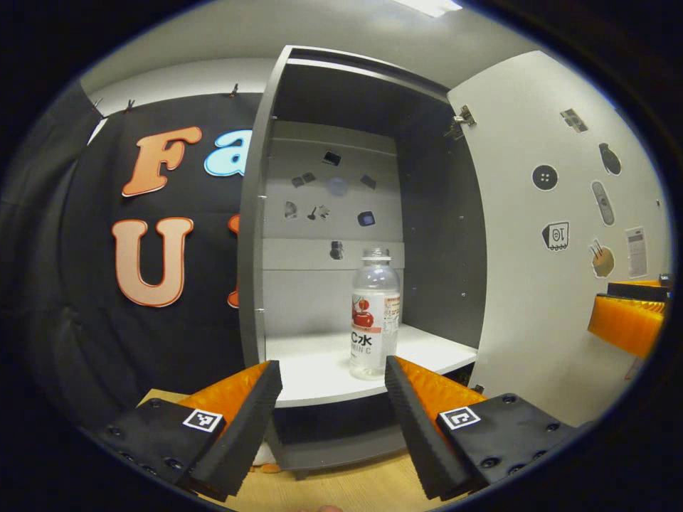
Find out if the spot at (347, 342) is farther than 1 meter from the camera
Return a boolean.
false
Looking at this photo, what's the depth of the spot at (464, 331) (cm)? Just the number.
35.3
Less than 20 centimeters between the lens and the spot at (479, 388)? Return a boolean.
false
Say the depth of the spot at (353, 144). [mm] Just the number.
541
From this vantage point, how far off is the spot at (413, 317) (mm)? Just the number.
506
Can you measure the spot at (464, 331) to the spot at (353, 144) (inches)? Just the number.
22.1
